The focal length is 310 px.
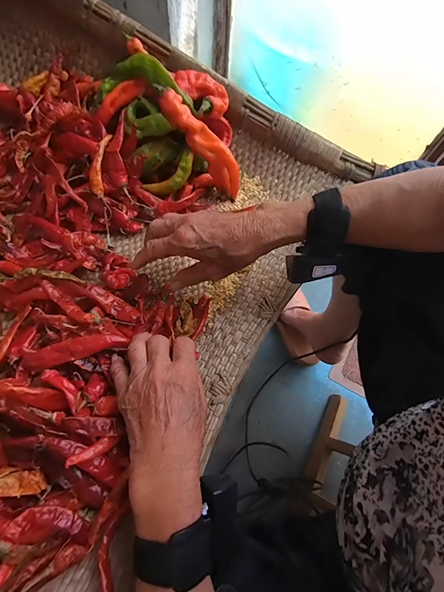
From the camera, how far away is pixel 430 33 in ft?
2.605

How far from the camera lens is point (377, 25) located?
834 millimetres

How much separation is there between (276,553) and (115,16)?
687mm

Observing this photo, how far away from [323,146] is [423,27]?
26.13 inches

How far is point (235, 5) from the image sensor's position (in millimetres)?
811

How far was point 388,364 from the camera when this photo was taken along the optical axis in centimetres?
40.8

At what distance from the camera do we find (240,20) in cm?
84.1

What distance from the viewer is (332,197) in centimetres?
29.1

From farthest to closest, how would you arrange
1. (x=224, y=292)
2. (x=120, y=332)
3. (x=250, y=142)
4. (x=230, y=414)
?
(x=230, y=414), (x=250, y=142), (x=224, y=292), (x=120, y=332)

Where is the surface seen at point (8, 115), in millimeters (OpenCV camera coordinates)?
(-305, -257, 451)

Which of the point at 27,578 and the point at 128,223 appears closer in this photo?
the point at 27,578

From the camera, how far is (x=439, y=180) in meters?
0.270

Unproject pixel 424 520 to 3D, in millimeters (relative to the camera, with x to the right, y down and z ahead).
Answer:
(158, 176, 244)

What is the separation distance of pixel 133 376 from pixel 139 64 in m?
0.384

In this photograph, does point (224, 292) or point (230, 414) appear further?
point (230, 414)

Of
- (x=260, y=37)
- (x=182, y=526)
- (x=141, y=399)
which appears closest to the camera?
(x=182, y=526)

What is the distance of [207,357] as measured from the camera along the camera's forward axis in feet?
1.177

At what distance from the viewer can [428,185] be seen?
0.272m

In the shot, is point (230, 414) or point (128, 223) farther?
point (230, 414)

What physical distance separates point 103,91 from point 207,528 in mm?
510

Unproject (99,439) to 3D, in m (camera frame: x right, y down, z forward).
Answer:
(-0.111, 0.130, 0.282)

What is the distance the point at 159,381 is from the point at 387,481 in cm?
23.3

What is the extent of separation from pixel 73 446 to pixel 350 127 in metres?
0.978
